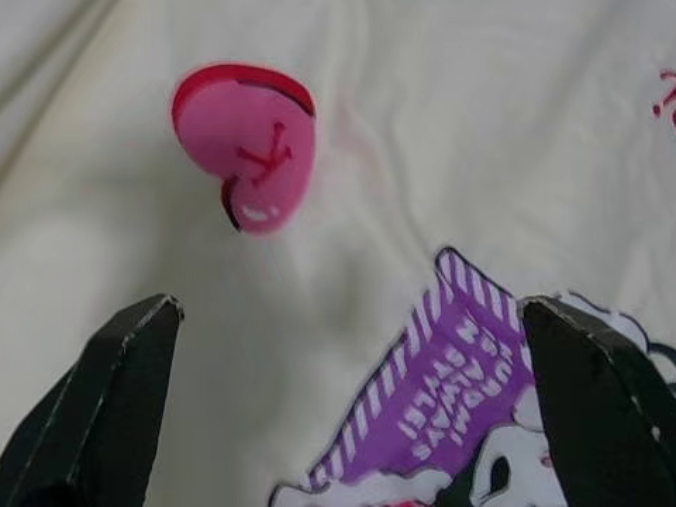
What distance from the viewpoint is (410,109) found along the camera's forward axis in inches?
11.26

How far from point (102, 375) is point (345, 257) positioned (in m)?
0.190

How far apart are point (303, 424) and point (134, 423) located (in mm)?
174

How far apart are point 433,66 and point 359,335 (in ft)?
0.456

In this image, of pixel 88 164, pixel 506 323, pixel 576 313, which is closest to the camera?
pixel 576 313

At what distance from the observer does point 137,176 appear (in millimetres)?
228

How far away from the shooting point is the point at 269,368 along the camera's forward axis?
0.246 meters

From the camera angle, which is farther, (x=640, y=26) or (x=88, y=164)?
(x=640, y=26)

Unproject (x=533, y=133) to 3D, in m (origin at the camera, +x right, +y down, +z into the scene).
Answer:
(0.102, -0.063, 0.304)

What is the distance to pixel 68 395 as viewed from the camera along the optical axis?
0.075 meters

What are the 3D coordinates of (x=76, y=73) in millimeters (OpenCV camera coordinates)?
(-109, -75, 234)

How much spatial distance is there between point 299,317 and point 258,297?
0.068 ft

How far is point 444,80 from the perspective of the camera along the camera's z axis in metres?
0.290

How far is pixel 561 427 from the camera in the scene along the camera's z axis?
9.5cm

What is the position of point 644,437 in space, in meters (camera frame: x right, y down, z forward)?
(0.039, 0.023, 0.074)

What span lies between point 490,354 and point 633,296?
92mm

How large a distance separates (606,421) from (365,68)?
0.235 m

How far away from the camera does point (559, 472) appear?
95mm

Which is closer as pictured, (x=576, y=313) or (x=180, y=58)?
(x=576, y=313)

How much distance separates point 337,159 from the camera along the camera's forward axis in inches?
10.70

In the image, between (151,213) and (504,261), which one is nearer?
(151,213)

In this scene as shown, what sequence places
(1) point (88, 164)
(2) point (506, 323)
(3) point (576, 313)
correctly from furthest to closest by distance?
(2) point (506, 323) → (1) point (88, 164) → (3) point (576, 313)

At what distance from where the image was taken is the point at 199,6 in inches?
10.21
